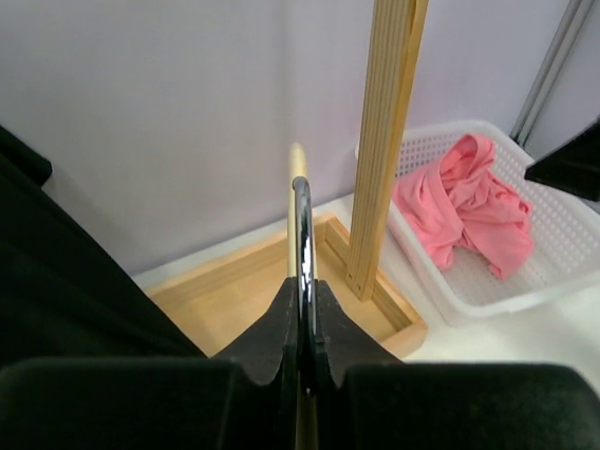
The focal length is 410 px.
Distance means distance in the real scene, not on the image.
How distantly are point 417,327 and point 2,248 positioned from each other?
1.427 feet

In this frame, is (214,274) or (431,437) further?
(214,274)

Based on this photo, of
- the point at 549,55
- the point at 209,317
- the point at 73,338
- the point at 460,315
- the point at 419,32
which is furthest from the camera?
the point at 549,55

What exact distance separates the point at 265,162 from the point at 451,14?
1.121 ft

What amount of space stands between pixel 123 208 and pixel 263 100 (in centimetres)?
23.1

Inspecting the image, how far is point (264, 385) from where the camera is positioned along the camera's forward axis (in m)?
0.041

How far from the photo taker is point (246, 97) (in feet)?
1.711

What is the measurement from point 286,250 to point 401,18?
1.257ft

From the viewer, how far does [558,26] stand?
0.717m

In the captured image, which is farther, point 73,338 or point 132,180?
point 132,180

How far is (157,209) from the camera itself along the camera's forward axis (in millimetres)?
575

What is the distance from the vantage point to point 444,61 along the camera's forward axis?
0.642 m

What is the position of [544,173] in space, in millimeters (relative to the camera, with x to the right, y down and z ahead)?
(223, -47, 366)

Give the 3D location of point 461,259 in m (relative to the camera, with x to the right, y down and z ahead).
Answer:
(0.252, 0.054, 0.633)

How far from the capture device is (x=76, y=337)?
1.167 ft

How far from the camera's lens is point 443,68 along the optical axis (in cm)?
65.0

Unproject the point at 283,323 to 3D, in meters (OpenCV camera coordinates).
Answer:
(-0.004, 0.024, 0.099)

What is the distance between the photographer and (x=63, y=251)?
0.378 m

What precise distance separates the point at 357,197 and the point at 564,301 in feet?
1.208

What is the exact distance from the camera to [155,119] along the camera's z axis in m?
0.486

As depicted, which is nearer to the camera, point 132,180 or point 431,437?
point 431,437

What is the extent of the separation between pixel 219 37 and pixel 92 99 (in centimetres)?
14.9

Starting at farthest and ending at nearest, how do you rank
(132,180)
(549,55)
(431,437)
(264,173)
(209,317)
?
1. (549,55)
2. (264,173)
3. (209,317)
4. (132,180)
5. (431,437)
